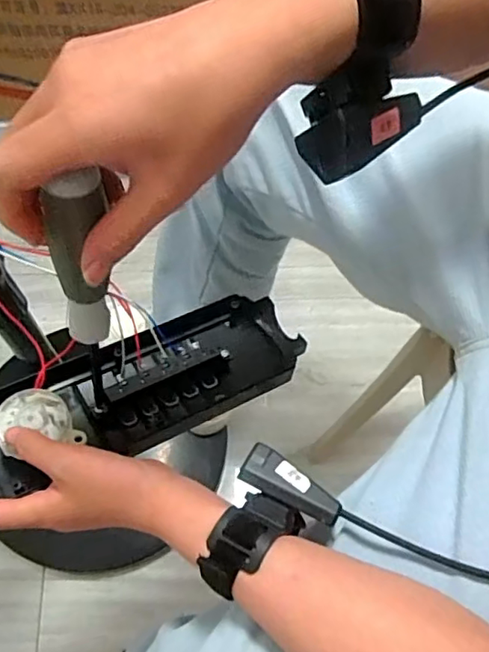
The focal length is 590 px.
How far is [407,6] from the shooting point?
0.284 metres

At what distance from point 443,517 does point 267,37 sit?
291mm

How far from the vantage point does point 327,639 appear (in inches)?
11.68

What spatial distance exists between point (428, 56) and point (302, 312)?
2.516 feet

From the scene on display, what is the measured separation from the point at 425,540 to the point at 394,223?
0.791 feet

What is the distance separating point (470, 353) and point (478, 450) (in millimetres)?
77

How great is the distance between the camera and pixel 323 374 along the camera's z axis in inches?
40.57

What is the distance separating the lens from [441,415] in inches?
16.63

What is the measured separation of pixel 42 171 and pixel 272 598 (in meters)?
0.248

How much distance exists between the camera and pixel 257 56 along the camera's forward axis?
0.858 ft

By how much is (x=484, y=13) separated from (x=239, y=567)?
0.322 m

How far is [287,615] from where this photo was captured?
12.19 inches

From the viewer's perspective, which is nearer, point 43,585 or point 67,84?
point 67,84

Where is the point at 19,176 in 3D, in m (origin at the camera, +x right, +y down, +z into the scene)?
(-0.094, -0.061, 0.253)

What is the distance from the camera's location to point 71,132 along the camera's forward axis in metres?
0.246

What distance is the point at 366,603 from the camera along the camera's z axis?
0.999 ft

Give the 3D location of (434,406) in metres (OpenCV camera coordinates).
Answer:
(0.140, 0.062, 0.436)

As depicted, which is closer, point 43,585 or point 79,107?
point 79,107

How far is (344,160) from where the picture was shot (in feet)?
1.031

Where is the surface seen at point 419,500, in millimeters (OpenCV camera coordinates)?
(117, 118, 385)
